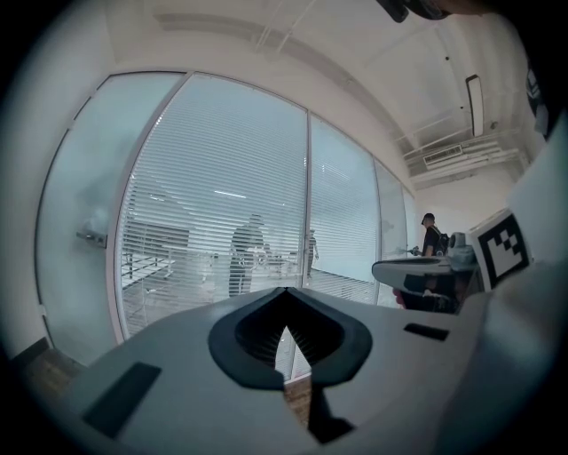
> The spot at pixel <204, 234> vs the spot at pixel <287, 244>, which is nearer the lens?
the spot at pixel <204, 234>
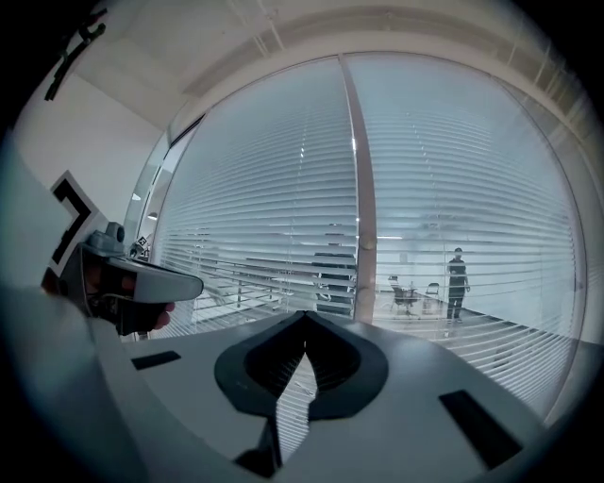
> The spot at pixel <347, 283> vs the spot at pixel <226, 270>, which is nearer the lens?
the spot at pixel <347, 283>
